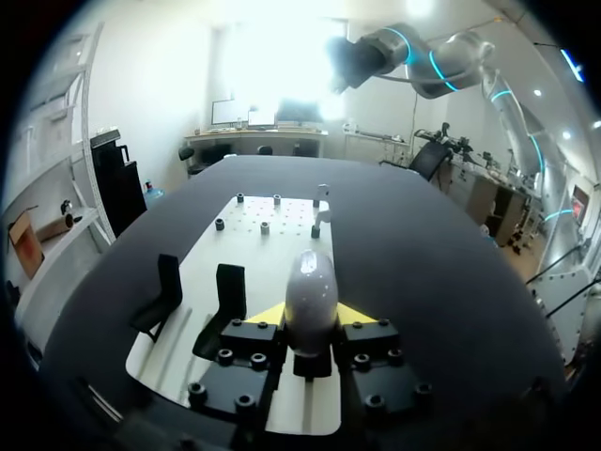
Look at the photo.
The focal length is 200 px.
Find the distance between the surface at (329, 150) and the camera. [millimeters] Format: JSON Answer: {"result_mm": 2529}
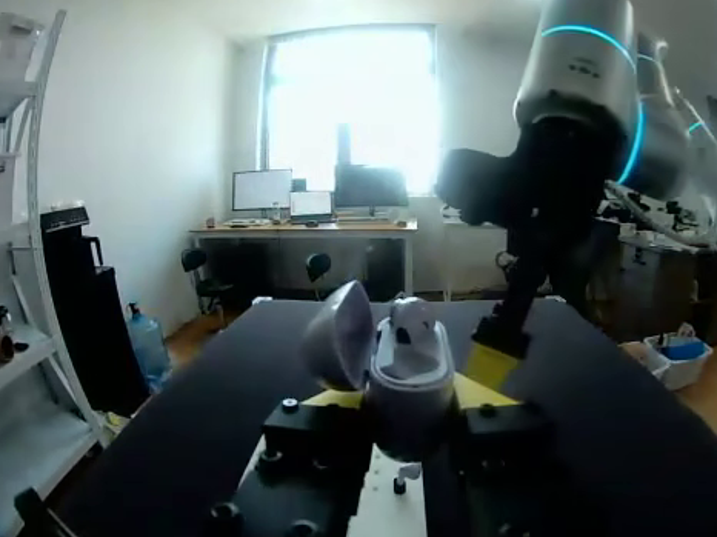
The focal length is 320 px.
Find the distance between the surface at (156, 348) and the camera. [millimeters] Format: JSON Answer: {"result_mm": 1475}
